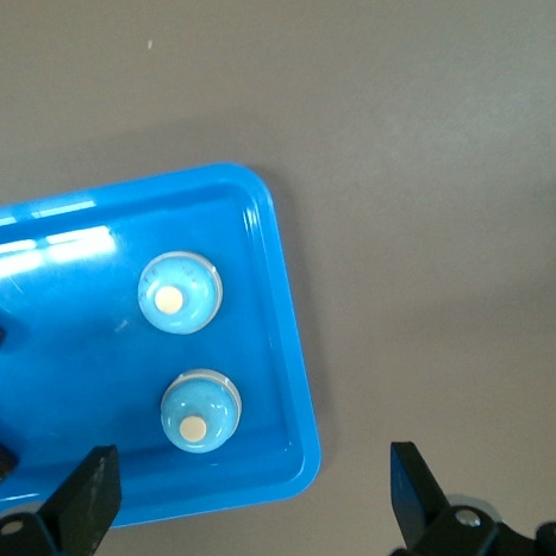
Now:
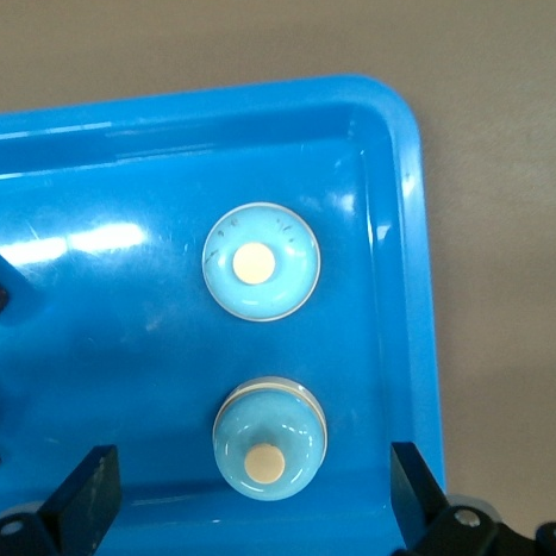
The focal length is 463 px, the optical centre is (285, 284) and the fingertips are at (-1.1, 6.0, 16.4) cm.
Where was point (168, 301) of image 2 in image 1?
[120, 326]
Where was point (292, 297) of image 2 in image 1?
[200, 316]
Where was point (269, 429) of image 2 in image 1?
[195, 405]
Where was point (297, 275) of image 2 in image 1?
[201, 302]
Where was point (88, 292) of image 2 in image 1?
[62, 325]
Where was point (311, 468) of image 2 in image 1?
[229, 427]
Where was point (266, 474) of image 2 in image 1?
[194, 435]
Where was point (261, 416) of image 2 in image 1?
[190, 397]
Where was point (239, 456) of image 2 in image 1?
[177, 425]
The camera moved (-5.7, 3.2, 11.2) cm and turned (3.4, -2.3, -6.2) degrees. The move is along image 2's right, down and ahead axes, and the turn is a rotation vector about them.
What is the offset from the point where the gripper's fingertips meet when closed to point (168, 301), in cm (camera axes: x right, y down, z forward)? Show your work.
Match in image 1: (120, 326)
Lens distortion: small
With the camera's turn undone = (120, 326) rotated by (-3.4, 2.3, 6.2) degrees = (135, 336)
Disparity in y = 336 - 301 = 35 px
Pixels from centre = 336 - 284 = 52 px
Depth = (focal length * move down - pixels from centre * move ahead) / disparity = (463 * 3.2 - 52 * 11.2) / 35 = (1481.6 - 582.4) / 35 = 899.2 / 35 = 25.7 cm
Right of the camera = (x - centre x) * depth / focal length = (168 - 285) * 25.7 / 463 = -6.5 cm
Down from the camera = (y - centre y) * depth / focal length = (301 - 284) * 25.7 / 463 = 0.9 cm
Offset = (right, down, depth) - fingertips = (-6.5, 0.9, 25.7) - (-1.1, 6.0, 16.4) = (-5.4, -5.1, 9.3) cm
If I closed now, would that point be between the fingertips? no
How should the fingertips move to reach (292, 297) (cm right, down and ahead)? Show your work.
Match in image 1: (200, 316)
Lens distortion: small
With the camera's turn undone = (200, 316) rotated by (-3.4, 2.3, 6.2) degrees = (214, 335)
Disparity in x = 214 - 292 = -78 px
Pixels from centre = 214 - 285 = -71 px
Depth = (focal length * move right - pixels from centre * move ahead) / disparity = (463 * (-5.7) - (-71) * 11.2) / (-78) = (-2639.1 - (-795.2)) / (-78) = -1843.9 / (-78) = 23.6 cm
Right of the camera = (x - centre x) * depth / focal length = (292 - 285) * 23.6 / 463 = 0.4 cm
Down from the camera = (y - centre y) * depth / focal length = (297 - 284) * 23.6 / 463 = 0.7 cm
Offset = (right, down, depth) - fingertips = (0.4, 0.7, 23.6) - (-1.1, 6.0, 16.4) = (1.5, -5.3, 7.2) cm
If I closed now, would that point be between the fingertips? no
